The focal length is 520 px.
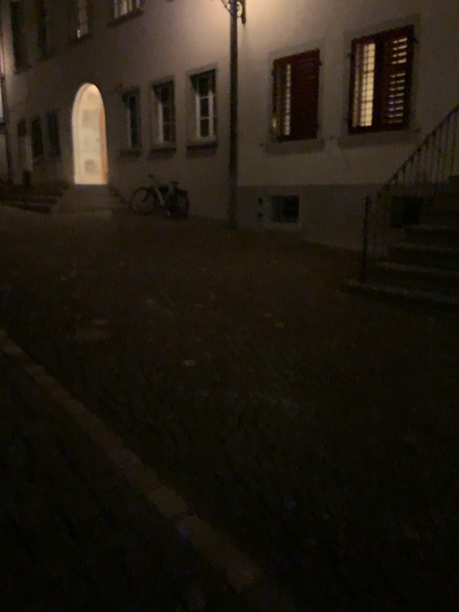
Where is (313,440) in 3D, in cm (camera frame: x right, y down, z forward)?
(46, 77, 283)

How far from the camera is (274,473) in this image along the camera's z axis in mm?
2523

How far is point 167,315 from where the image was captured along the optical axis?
4859 mm

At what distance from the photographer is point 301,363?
152 inches

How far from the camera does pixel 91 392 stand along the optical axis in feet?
10.6

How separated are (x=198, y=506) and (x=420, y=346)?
2.73 m

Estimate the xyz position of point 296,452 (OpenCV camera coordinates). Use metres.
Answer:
(0.36, 0.80, 2.71)

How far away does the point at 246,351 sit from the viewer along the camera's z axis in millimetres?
4031

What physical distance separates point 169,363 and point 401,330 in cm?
224

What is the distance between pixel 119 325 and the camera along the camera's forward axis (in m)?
4.53

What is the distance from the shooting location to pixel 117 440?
8.96ft

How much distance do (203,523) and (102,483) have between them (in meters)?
0.53

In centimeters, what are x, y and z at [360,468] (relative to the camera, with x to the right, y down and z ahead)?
(67, 85, 259)

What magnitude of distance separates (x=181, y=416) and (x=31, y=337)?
179 cm

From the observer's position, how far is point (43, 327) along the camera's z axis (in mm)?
4410

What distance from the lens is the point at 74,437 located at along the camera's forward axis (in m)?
2.72
